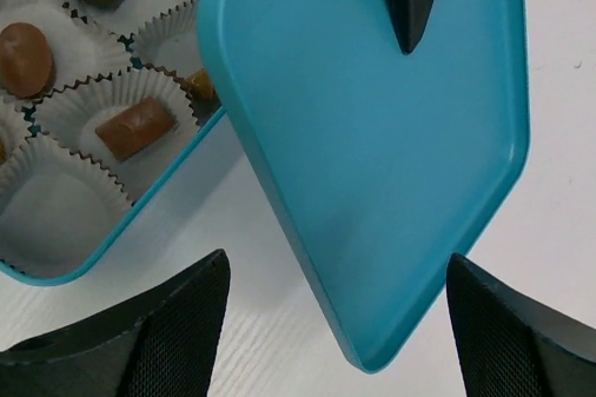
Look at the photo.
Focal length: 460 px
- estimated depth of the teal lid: 19.3cm
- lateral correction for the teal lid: 2.0cm right
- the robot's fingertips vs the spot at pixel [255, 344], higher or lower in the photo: higher
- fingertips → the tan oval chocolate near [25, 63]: 19.8cm
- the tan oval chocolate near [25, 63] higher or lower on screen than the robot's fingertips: higher
